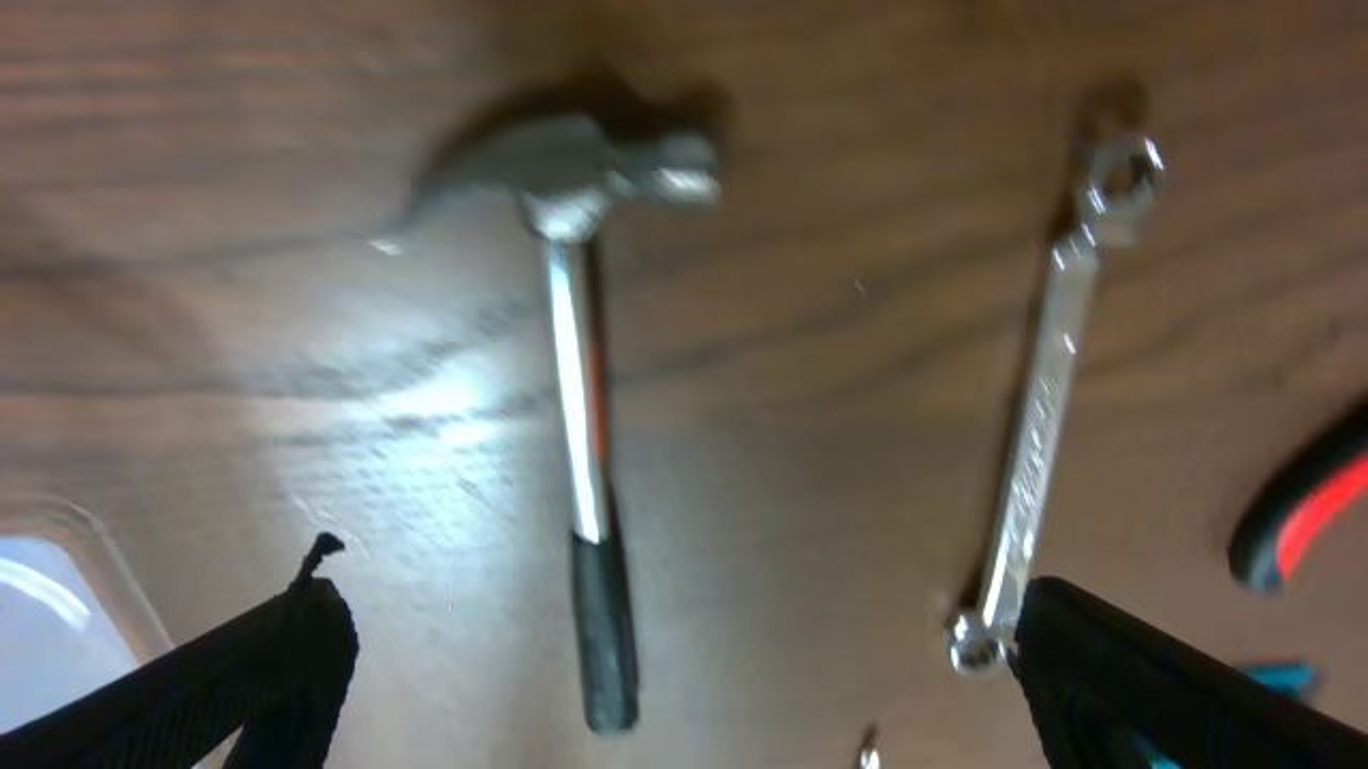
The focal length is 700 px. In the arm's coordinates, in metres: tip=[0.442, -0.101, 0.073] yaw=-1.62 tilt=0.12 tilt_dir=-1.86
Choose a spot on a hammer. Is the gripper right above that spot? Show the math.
Hammer: pixel (552, 159)
Going straight down, the gripper lands at: (639, 373)
Offset right in the image ≈ -0.017 m
Offset up in the image ≈ 0.053 m
Image right, in the arm's axes = (cos(yaw), sin(yaw)) = (cos(-1.62), sin(-1.62)) = (-0.049, -0.999)
Image up, in the arm's axes = (-sin(yaw), cos(yaw)) = (0.999, -0.049)
Move = offset right · image right + offset up · image up = -0.017 · (-0.049, -0.999) + 0.053 · (0.999, -0.049) = (0.054, 0.014) m
New position = tip + move = (0.442, -0.101) + (0.054, 0.014) = (0.496, -0.087) m
Length of the move = √(0.054² + 0.014²) = 0.056 m
Lined up (within 0.02 m)? 0.056 ≥ 0.02, so no
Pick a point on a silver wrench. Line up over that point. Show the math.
Silver wrench: pixel (1114, 212)
Going straight down, the gripper lands at: (639, 373)
Offset right in the image ≈ 0.105 m
Offset up in the image ≈ 0.040 m
Image right, in the arm's axes = (cos(yaw), sin(yaw)) = (cos(-1.62), sin(-1.62)) = (-0.049, -0.999)
Image up, in the arm's axes = (-sin(yaw), cos(yaw)) = (0.999, -0.049)
Move = offset right · image right + offset up · image up = 0.105 · (-0.049, -0.999) + 0.040 · (0.999, -0.049) = (0.035, -0.107) m
New position = tip + move = (0.442, -0.101) + (0.035, -0.107) = (0.477, -0.208) m
Length of the move = √(0.035² + (-0.107)²) = 0.113 m
Lined up to begin with (within 0.02 m)? 0.113 ≥ 0.02, so no
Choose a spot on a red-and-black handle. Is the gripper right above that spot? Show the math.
Red-and-black handle: pixel (1317, 483)
Going straight down, the gripper lands at: (639, 373)
Offset right in the image ≈ 0.188 m
Offset up in the image ≈ -0.036 m
Image right, in the arm's axes = (cos(yaw), sin(yaw)) = (cos(-1.62), sin(-1.62)) = (-0.049, -0.999)
Image up, in the arm's axes = (-sin(yaw), cos(yaw)) = (0.999, -0.049)
Move = offset right · image right + offset up · image up = 0.188 · (-0.049, -0.999) + (-0.036) · (0.999, -0.049) = (-0.045, -0.186) m
New position = tip + move = (0.442, -0.101) + (-0.045, -0.186) = (0.397, -0.287) m
Length of the move = √((-0.045)² + (-0.186)²) = 0.191 m
Lined up (within 0.02 m)? 0.191 ≥ 0.02, so no
